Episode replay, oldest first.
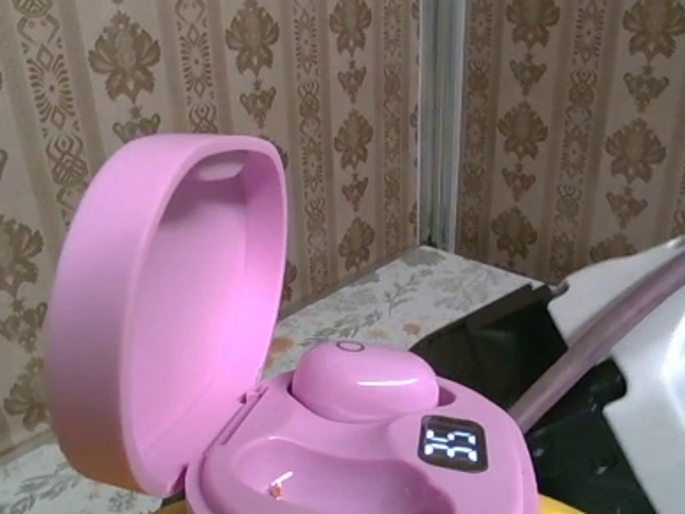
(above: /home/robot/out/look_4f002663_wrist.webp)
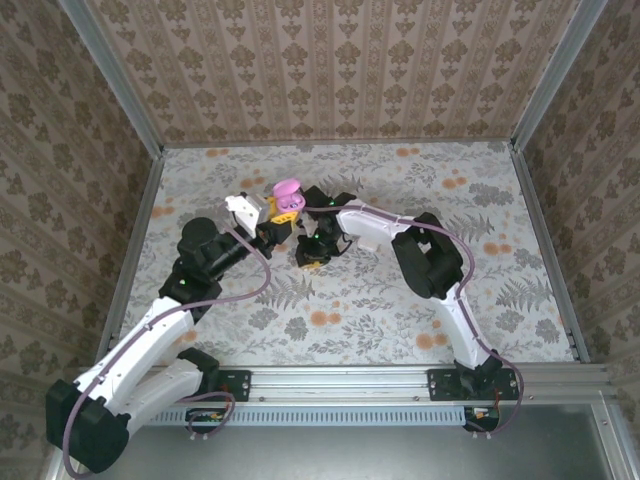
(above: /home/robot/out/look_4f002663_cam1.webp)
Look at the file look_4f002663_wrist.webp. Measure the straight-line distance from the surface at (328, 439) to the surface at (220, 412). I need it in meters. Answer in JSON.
{"estimate_m": 0.018}
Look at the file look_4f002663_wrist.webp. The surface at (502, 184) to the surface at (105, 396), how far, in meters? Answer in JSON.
{"estimate_m": 0.877}
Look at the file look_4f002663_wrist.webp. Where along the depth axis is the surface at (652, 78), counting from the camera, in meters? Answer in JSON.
{"estimate_m": 0.726}
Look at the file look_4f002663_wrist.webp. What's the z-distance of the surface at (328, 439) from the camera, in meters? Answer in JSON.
{"estimate_m": 0.085}
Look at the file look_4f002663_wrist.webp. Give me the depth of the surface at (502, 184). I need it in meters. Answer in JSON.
{"estimate_m": 0.900}
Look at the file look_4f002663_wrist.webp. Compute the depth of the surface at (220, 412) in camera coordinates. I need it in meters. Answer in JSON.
{"estimate_m": 0.094}
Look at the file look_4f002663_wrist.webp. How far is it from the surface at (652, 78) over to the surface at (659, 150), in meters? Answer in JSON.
{"estimate_m": 0.077}
